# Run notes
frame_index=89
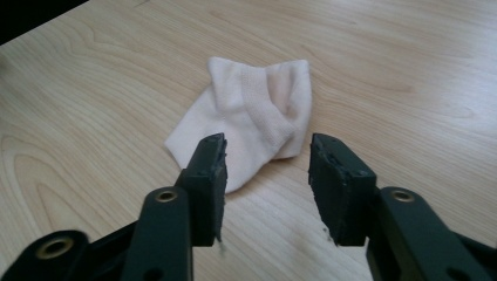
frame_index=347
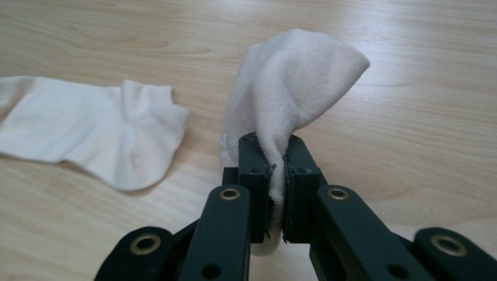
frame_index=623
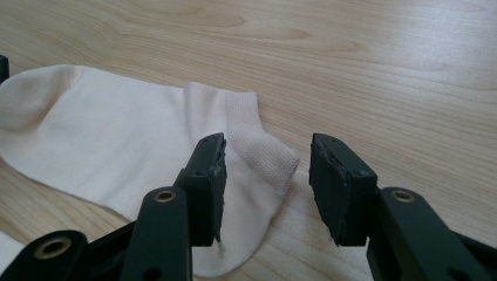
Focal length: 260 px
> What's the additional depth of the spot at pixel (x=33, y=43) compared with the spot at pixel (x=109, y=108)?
5.7cm behind.
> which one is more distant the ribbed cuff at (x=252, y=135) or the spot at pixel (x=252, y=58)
The spot at pixel (x=252, y=58) sits farther back.
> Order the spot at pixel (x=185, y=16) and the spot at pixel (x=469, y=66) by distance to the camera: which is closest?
The spot at pixel (x=469, y=66) is in front.
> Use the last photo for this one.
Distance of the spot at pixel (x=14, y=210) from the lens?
Approximately 13.9cm.
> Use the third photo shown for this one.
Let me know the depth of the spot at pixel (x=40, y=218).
The camera is 13.4cm from the spot at pixel (x=40, y=218).
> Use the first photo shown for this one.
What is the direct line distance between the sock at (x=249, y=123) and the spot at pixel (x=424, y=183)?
11.1cm
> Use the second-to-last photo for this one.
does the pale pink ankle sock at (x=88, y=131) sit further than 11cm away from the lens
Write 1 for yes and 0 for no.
1
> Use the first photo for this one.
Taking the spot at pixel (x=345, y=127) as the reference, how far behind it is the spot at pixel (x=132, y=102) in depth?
Roughly 3.4cm farther from the camera.
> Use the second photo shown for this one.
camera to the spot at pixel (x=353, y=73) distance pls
9.5cm.
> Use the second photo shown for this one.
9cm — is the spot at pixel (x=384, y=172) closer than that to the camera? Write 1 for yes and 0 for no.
0
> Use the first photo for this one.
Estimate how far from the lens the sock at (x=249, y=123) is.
That's 16.7cm.
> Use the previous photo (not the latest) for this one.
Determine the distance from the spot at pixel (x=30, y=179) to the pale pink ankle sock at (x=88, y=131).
It comes to 5.0cm.
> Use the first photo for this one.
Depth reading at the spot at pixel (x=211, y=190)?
Roughly 7.2cm.
